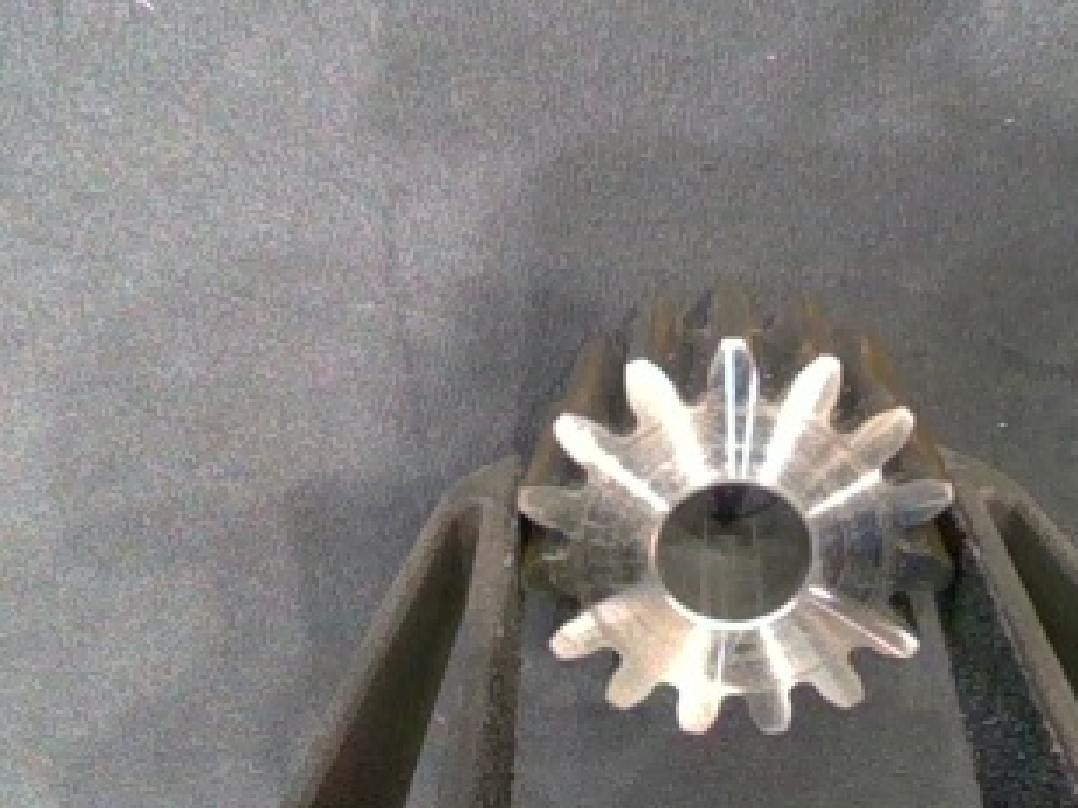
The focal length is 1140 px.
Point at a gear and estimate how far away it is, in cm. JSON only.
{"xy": [740, 592], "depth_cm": 11.0}
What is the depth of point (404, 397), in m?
0.129
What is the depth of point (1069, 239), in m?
0.115
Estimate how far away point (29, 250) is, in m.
0.125
